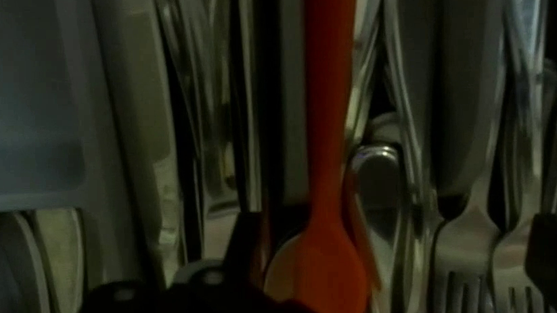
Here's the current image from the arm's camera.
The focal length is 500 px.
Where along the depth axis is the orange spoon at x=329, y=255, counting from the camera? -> 18.3 centimeters.
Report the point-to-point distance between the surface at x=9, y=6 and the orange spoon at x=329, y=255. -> 14.6 centimeters.
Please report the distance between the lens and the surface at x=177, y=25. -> 15.2 centimeters.
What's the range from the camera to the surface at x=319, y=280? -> 18.4 centimeters.
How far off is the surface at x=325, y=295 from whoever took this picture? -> 18.5 centimeters.
